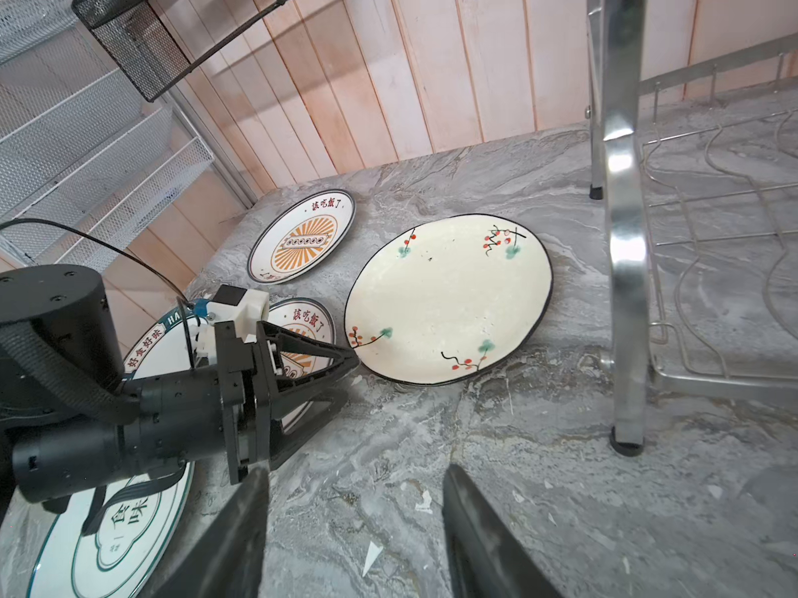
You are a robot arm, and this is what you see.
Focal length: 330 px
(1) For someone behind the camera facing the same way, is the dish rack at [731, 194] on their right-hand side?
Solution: Yes.
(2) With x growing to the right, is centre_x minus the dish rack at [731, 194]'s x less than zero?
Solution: Yes.
